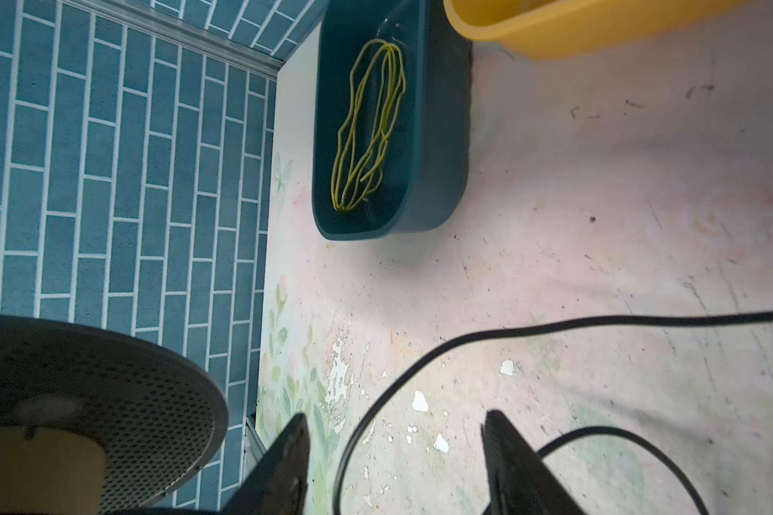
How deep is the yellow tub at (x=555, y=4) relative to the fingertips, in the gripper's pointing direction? Close to 10.9 cm.
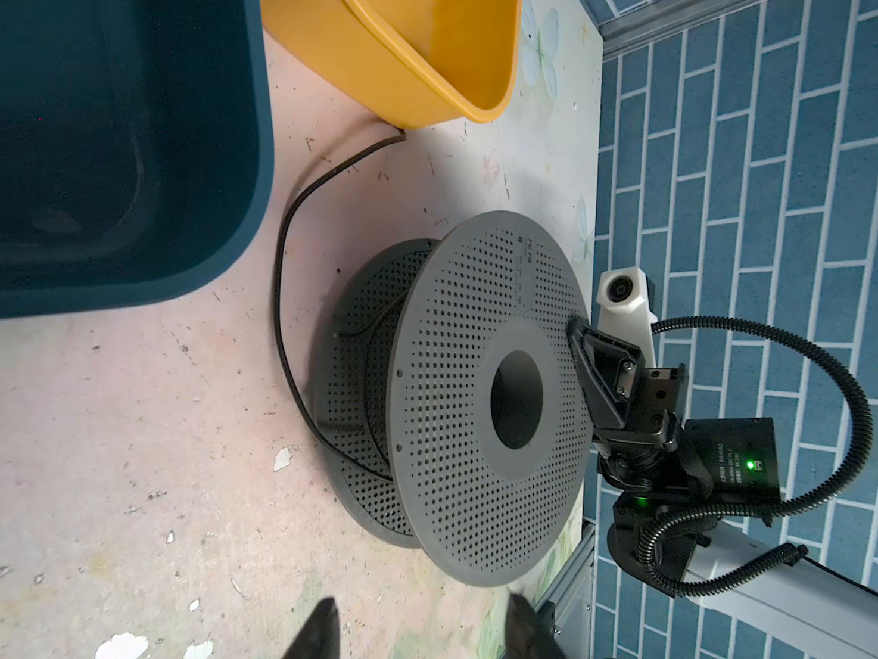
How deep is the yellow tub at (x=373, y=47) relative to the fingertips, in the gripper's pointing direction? Close to 15.8 cm.
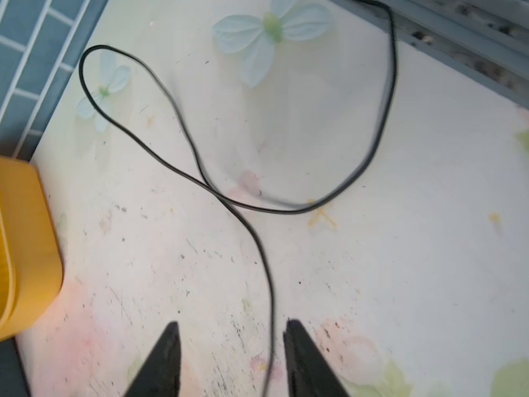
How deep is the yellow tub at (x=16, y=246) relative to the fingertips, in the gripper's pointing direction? Close to 20.4 cm.
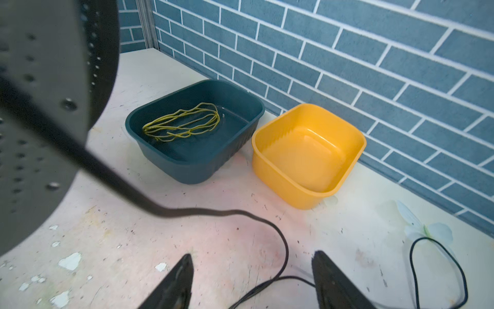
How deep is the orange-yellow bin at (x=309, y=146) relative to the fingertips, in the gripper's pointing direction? Close to 32.7 cm.
